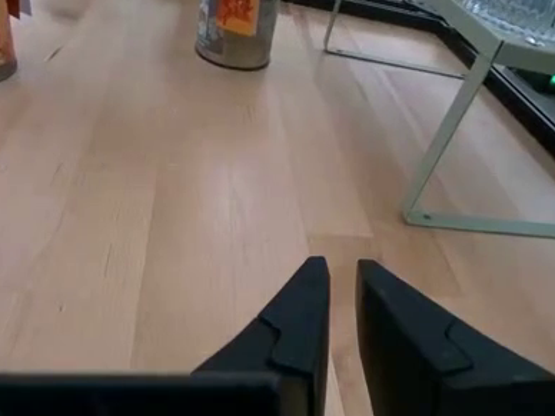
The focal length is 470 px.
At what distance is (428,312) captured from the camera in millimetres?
75

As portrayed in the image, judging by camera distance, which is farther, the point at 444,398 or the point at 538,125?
the point at 538,125

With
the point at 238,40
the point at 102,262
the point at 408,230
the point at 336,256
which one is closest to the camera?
the point at 102,262

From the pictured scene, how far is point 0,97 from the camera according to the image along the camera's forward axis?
33.6 cm

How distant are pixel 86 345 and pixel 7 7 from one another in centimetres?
28.4

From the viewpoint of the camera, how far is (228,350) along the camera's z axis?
0.065 meters

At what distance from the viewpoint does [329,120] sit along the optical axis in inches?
16.37

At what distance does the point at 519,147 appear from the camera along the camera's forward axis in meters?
0.463

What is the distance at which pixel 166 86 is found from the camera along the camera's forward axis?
1.311 ft

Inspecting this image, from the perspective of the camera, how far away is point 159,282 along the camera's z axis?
0.241 metres

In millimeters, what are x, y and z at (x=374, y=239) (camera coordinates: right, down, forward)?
(64, 21, 303)

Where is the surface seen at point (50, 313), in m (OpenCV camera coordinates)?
(-0.102, 0.048, 0.215)

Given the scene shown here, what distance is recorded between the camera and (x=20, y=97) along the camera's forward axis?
34.1 cm

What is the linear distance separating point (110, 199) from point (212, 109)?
139 mm

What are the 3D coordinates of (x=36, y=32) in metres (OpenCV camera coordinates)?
(-0.216, -0.159, 0.425)

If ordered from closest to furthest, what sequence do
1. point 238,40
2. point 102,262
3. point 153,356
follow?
1. point 153,356
2. point 102,262
3. point 238,40

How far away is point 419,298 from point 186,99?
34.3 cm

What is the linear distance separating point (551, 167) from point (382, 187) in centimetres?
21.4

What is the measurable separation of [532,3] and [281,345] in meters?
0.257

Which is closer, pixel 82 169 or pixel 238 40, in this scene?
pixel 82 169

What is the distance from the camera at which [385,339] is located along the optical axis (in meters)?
0.081

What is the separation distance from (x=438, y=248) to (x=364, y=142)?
0.426 ft
